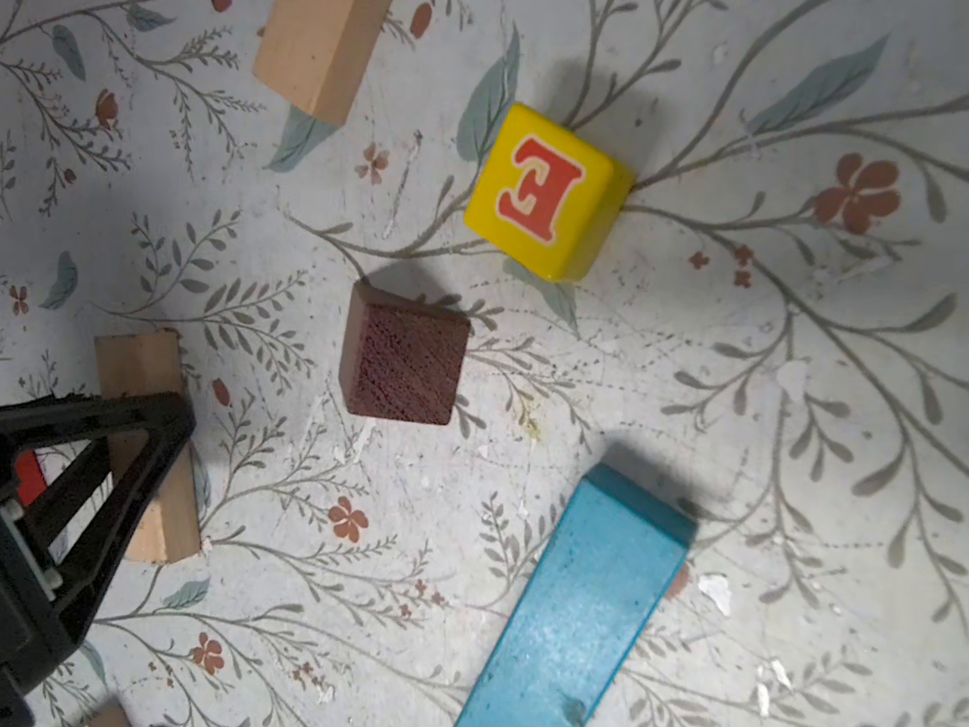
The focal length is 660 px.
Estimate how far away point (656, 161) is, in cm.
15.8
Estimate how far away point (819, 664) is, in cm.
15.6
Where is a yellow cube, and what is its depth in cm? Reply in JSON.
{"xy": [550, 187], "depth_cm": 14.9}
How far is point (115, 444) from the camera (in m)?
0.229
